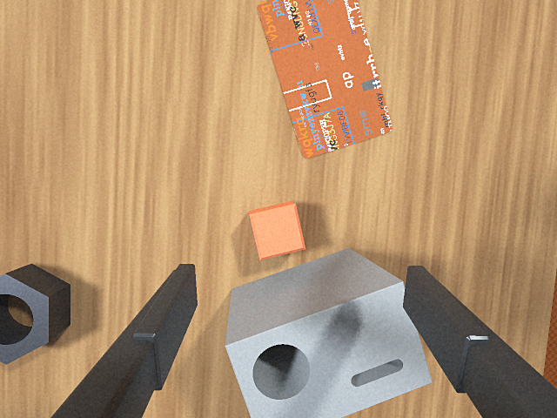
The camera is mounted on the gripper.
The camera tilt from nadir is 7 degrees.
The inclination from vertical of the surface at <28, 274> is 0 degrees.
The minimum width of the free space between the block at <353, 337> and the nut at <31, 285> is 9 centimetres.
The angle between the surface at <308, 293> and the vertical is 0 degrees.
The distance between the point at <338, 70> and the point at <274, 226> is 9 centimetres.
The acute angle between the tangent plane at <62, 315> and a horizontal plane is 90 degrees.
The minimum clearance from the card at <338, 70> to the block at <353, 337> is 6 centimetres.
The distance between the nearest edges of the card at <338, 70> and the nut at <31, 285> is 14 centimetres.
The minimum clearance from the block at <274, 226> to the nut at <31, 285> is 10 centimetres.
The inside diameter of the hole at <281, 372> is 2 centimetres.
